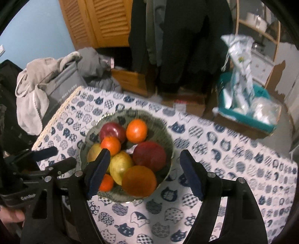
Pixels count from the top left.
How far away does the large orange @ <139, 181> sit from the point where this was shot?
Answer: 0.179 m from the camera.
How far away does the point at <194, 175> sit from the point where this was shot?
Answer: 0.078 m from the camera.
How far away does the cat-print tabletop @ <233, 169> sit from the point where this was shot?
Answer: 0.223 m from the camera.
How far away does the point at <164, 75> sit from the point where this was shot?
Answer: 0.485 m from the camera.
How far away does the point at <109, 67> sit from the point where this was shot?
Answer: 0.806 m from the camera.
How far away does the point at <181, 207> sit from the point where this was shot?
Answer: 0.190 m from the camera.
